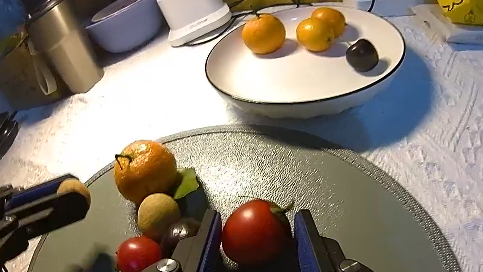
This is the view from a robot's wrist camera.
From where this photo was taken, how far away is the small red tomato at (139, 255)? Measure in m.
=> 0.11 m from the camera.
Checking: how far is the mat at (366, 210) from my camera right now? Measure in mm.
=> Approximately 128 mm.
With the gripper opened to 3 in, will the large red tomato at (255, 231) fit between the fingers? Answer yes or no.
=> yes
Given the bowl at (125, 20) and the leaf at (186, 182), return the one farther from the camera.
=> the bowl
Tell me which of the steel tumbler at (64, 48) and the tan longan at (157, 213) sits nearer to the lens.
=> The tan longan, by the look of it.
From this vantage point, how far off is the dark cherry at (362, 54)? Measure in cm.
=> It's roughly 19 cm from the lens.
